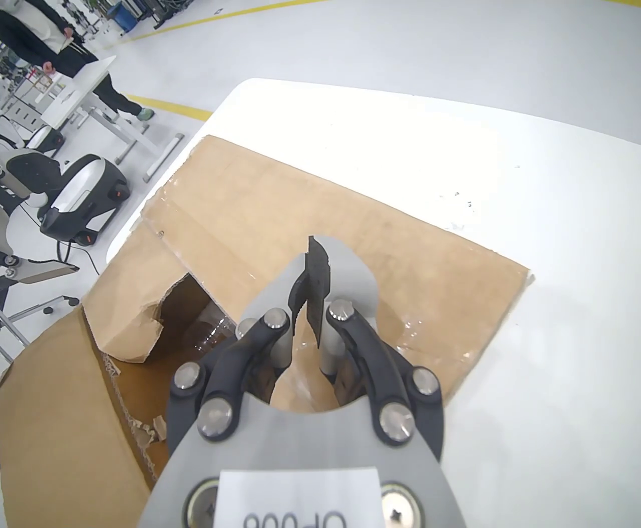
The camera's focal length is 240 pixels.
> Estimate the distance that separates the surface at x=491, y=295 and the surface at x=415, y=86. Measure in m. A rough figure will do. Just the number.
1.5
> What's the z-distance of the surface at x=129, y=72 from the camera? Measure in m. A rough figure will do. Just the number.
3.3
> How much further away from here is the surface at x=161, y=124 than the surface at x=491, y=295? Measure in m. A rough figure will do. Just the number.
2.0
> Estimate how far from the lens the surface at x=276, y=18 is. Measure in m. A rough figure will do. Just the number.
2.1
